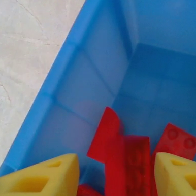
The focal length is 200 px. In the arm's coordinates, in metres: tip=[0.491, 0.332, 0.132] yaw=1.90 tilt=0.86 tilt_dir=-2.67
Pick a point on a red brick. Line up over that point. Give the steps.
Red brick: pixel (128, 169)
Where the gripper would land: (129, 166)
Offset right in the image ≈ -0.002 m
Offset up in the image ≈ -0.002 m
Image right, in the arm's axes = (cos(yaw), sin(yaw)) = (cos(1.90), sin(1.90)) = (-0.323, 0.946)
Image up, in the arm's axes = (-sin(yaw), cos(yaw)) = (-0.946, -0.323)
Move = offset right * image right + offset up * image up = -0.002 * (-0.323, 0.946) + (-0.002) * (-0.946, -0.323) = (0.003, -0.001) m
Goal = tip + move = (0.491, 0.332) + (0.003, -0.001) = (0.494, 0.331) m
Distance to move = sqrt(0.003^2 + (-0.001)^2) = 0.003 m
Lined up before the move (within 0.02 m)? 0.003 < 0.02, so yes
